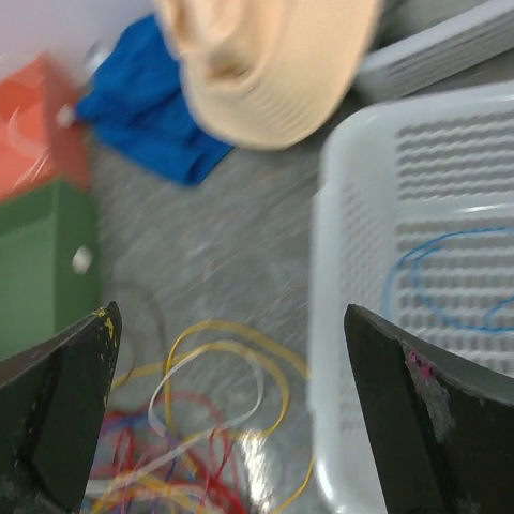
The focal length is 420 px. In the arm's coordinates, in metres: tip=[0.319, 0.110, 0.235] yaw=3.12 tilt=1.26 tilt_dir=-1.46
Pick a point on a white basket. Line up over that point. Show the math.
White basket: at (426, 166)
Going straight down, the gripper lands at: (308, 358)
Gap right in the picture ≈ 0.089 m
Gap up in the picture ≈ 0.142 m
Picture right, in the arm's axes = (cos(yaw), sin(yaw)) = (cos(3.12), sin(3.12)) = (-1.000, 0.022)
Picture up, in the arm's axes = (-sin(yaw), cos(yaw)) = (-0.022, -1.000)
Move = gap right * picture right + gap up * picture up = 0.089 * (-1.000, 0.022) + 0.142 * (-0.022, -1.000) = (-0.092, -0.140) m
Target = tip + move = (0.319, 0.110) + (-0.092, -0.140) = (0.227, -0.030) m
Length of the move = sqrt((-0.092)^2 + (-0.140)^2) = 0.168 m
Lined up before moving (within 0.02 m)? 0.168 >= 0.02, so no
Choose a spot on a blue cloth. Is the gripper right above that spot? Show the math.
Blue cloth: at (136, 107)
Going straight down, the gripper lands at: (308, 358)
Gap right in the picture ≈ -0.191 m
Gap up in the picture ≈ 0.299 m
Picture right, in the arm's axes = (cos(yaw), sin(yaw)) = (cos(3.12), sin(3.12)) = (-1.000, 0.022)
Picture up, in the arm's axes = (-sin(yaw), cos(yaw)) = (-0.022, -1.000)
Move = gap right * picture right + gap up * picture up = -0.191 * (-1.000, 0.022) + 0.299 * (-0.022, -1.000) = (0.184, -0.303) m
Target = tip + move = (0.319, 0.110) + (0.184, -0.303) = (0.503, -0.193) m
Length of the move = sqrt(0.184^2 + (-0.303)^2) = 0.354 m
Lined up (within 0.02 m)? 0.354 >= 0.02, so no
